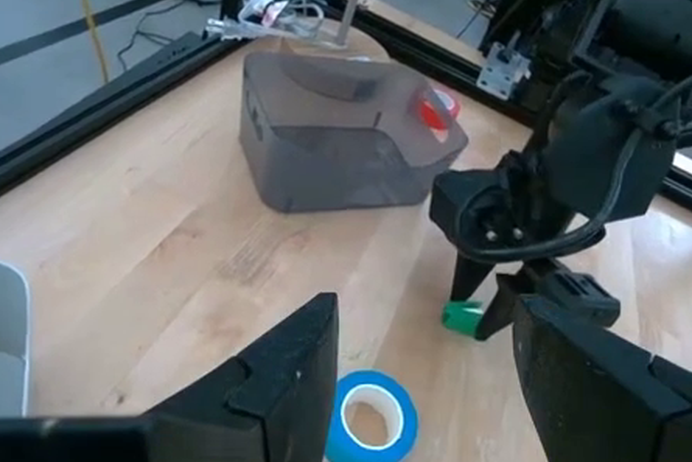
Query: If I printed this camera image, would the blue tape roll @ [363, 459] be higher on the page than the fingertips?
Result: No.
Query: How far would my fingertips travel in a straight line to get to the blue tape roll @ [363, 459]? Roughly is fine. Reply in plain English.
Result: The distance separating the blue tape roll @ [363, 459] from the fingertips is 23 centimetres.
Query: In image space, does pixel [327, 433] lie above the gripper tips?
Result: No.
